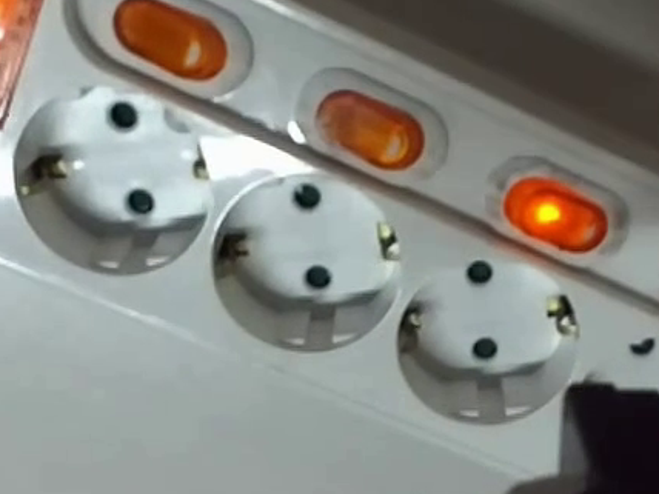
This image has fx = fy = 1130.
### Find the real distance, not the image one, between point column 251, row 105 and point column 575, row 242. [centimetres]
Approximately 7.2 centimetres.

### How far is point column 167, row 416 from where the picture was taken? [centimetres]
Approximately 29.5 centimetres.

### Let me know the depth of point column 231, row 185. [centimetres]
Approximately 23.1 centimetres.

### Answer this for the image: point column 499, row 482 closer to the camera than point column 575, row 242?
No.

### Point column 182, row 113 is how far from the camera? [centimetres]
Approximately 22.6 centimetres.

### Depth reading at point column 133, row 63? [centimetres]
Approximately 22.6 centimetres.

